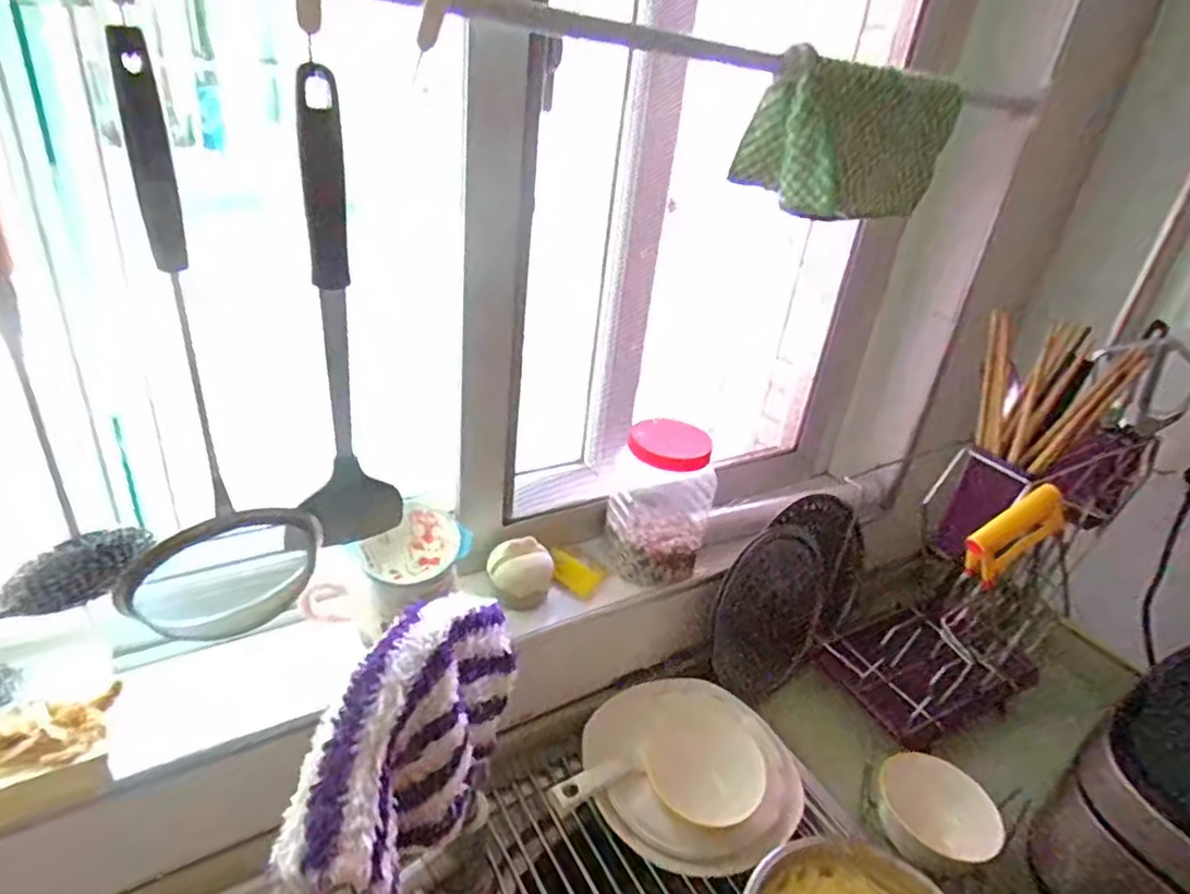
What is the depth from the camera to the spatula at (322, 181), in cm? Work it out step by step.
Edges: (331, 71), (340, 545)
Actual size across the line of sight ≈ 32.2 cm
Size in pixels = √((340 - 331)² + (545 - 71)²) = 474 px
Focal length ≈ 700 px
Distance = focal length × actual size / size in pixels = 700 × 32.2 / 474 = 47.6 cm
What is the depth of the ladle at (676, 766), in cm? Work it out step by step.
Edges: (557, 784), (759, 806)
Actual size across the line of sight ≈ 19.6 cm
Size in pixels = √((759 - 557)² + (806 - 784)²) = 203 px
Distance = focal length × actual size / size in pixels = 700 × 19.6 / 203 = 67.6 cm
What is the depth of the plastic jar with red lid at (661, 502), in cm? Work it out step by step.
Edges: (680, 420), (641, 586)
Actual size across the line of sight ≈ 18.5 cm
Size in pixels = √((680 - 641)² + (586 - 420)²) = 171 px
Distance = focal length × actual size / size in pixels = 700 × 18.5 / 171 = 75.7 cm
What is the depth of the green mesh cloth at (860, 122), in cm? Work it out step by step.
Edges: (759, 99), (934, 175)
Actual size across the line of sight ≈ 17.9 cm
Size in pixels = √((934 - 759)² + (175 - 99)²) = 191 px
Distance = focal length × actual size / size in pixels = 700 × 17.9 / 191 = 65.6 cm
